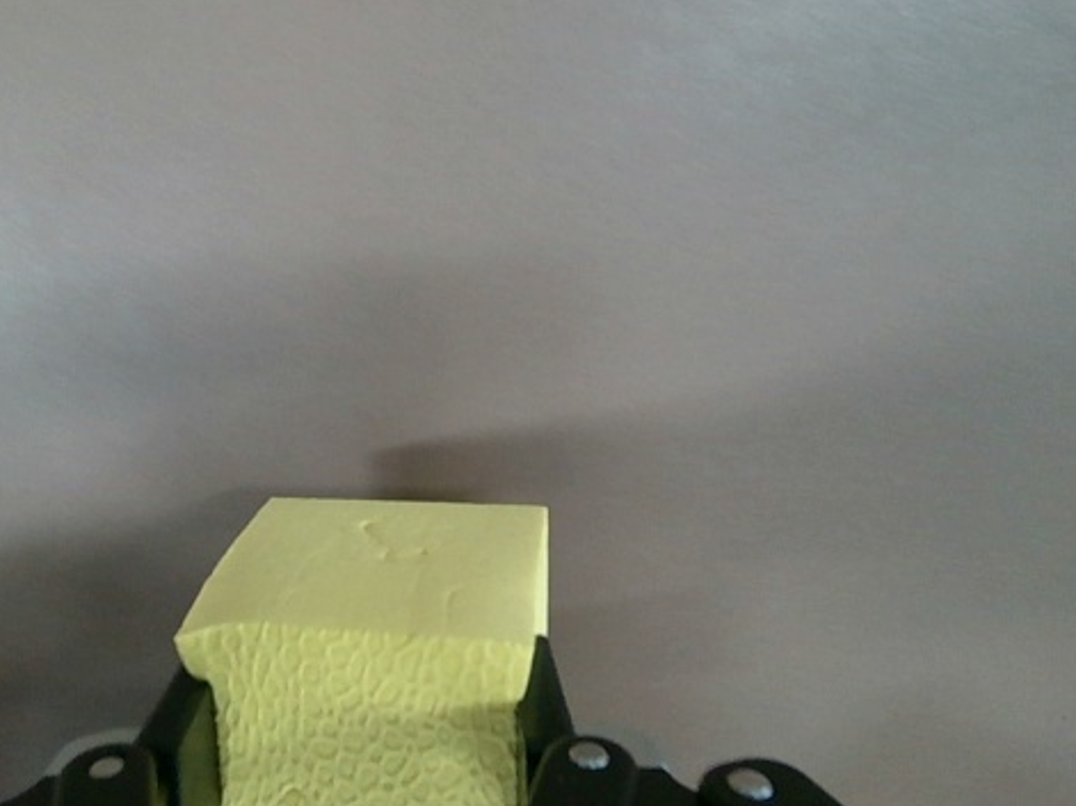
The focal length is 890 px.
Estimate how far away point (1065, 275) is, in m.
0.20
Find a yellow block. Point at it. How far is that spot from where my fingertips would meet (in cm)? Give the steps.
Where the fingertips would meet: at (369, 679), depth ≈ 16.4 cm
Yellow block: at (359, 633), depth ≈ 13.0 cm
Ahead = object depth - fingertip depth = 13.0 - 16.4 = -3.4 cm
Right of the fingertips ≈ 0.1 cm
Down from the fingertips ≈ -1.9 cm
Straight-line distance = √(ahead² + right² + down²) = √((-3.4)² + 0.1² + (-1.9)²) = 3.9 cm
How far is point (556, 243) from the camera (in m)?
0.21
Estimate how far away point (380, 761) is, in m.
0.13
